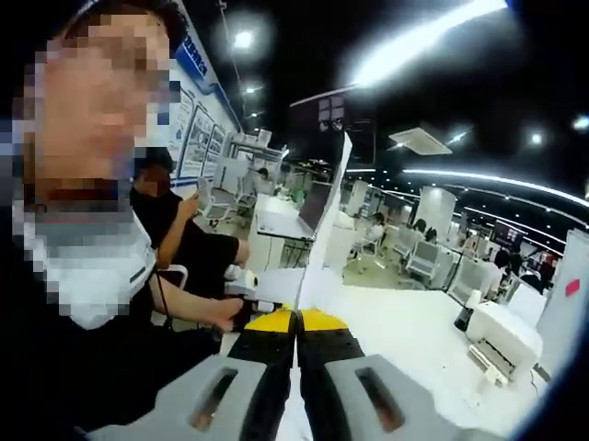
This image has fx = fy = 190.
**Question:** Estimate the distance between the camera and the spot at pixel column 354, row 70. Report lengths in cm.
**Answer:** 174 cm.

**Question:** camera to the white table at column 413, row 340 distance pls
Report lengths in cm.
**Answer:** 45 cm.

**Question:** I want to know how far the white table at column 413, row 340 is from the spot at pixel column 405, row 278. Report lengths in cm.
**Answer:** 293 cm.

